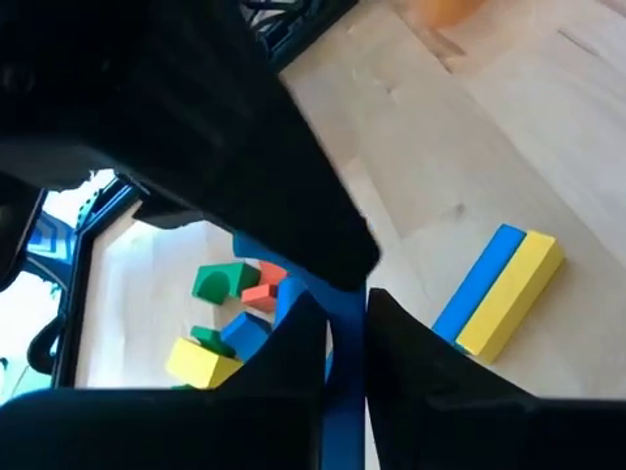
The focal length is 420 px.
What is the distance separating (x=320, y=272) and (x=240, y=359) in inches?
10.63

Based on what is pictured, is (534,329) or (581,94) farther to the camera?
(581,94)

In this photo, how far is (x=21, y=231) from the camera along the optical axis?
131 millimetres

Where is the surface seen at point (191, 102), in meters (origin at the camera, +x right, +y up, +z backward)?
(-0.023, 0.025, -0.080)

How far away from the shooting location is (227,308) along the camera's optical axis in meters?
0.381

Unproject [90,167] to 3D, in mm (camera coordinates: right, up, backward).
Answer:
(-49, 15, -89)

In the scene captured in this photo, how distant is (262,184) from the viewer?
0.082 m

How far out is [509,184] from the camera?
27.2 centimetres

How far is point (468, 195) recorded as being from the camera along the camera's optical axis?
28.6 centimetres

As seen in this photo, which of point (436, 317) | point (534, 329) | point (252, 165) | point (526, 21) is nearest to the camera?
point (252, 165)

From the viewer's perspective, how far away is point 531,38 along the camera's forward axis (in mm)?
312

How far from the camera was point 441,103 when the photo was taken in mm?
336

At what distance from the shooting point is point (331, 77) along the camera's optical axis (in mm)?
441

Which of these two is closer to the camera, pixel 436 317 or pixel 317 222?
pixel 317 222

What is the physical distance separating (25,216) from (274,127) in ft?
0.327

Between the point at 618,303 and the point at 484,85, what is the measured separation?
0.181 metres

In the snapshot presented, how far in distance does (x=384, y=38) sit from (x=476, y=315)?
0.996 ft

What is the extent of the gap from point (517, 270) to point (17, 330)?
3.675m

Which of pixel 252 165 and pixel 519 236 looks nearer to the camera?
pixel 252 165

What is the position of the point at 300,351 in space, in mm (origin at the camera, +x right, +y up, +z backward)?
(-2, -20, -71)

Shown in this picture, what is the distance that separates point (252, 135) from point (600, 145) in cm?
24.6

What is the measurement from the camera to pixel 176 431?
35 mm

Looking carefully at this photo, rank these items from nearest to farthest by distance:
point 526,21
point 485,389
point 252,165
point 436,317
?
point 485,389 → point 252,165 → point 436,317 → point 526,21
